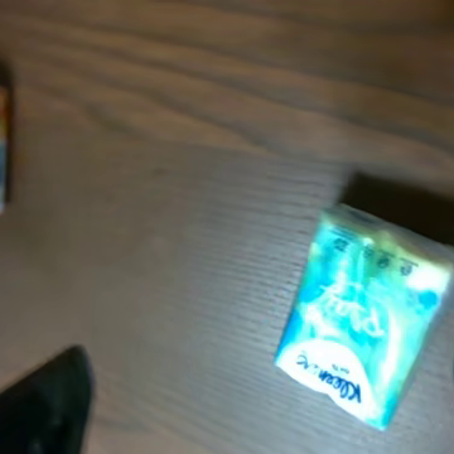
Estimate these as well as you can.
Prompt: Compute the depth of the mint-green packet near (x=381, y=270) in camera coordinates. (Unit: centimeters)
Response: about 14.0 centimeters

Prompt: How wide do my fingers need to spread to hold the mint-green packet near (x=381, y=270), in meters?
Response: about 0.047 meters

